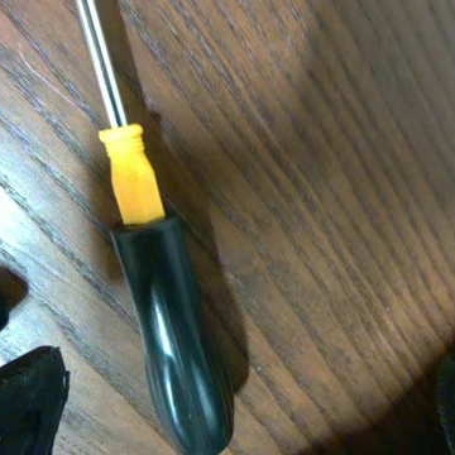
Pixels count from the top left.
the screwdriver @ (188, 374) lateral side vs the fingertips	left
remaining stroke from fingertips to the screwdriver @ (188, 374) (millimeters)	12
